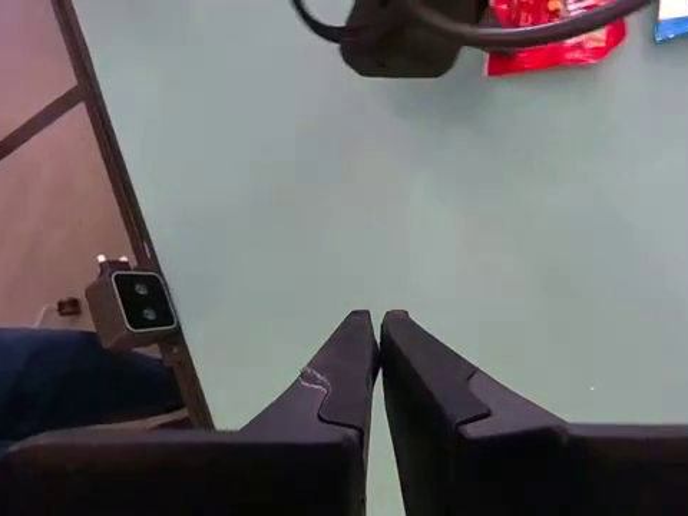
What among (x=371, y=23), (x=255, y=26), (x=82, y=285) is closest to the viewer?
(x=371, y=23)

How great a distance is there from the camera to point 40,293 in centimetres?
146.0

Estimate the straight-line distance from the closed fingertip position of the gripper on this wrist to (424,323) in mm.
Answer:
176

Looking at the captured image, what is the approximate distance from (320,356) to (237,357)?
0.253 metres

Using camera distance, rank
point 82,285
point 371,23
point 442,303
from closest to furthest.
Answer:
point 371,23, point 442,303, point 82,285

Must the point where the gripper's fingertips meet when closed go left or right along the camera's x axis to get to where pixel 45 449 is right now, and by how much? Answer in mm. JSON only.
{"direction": "left", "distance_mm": 32}

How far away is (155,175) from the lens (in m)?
0.355

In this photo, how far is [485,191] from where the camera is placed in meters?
0.276

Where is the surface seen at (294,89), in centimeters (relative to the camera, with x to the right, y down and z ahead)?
(-3.4, -11.6, 32.4)

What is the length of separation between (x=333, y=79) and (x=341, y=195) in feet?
0.264

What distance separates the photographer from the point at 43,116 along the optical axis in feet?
5.054

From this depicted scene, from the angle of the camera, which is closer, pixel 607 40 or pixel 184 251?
pixel 607 40

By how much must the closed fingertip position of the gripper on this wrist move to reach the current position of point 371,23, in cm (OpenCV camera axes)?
(0.4, -13.1, 11.5)

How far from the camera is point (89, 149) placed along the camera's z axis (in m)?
1.451

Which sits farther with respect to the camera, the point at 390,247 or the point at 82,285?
the point at 82,285

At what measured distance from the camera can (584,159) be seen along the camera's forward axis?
26.0 cm

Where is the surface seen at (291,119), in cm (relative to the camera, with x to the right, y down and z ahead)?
(-3.6, -9.5, 32.3)

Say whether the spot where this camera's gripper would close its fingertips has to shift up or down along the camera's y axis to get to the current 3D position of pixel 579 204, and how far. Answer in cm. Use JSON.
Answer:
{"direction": "up", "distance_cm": 4.8}

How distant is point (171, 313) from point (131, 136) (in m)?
0.147

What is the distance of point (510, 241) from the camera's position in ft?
0.881

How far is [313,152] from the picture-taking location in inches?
12.39

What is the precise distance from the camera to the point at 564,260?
0.258m

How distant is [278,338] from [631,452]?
0.285m

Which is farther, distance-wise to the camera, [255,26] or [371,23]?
[255,26]

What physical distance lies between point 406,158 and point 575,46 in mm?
111

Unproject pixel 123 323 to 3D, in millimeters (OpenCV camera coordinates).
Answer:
(-135, 40, 286)

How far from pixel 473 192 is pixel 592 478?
0.254 metres
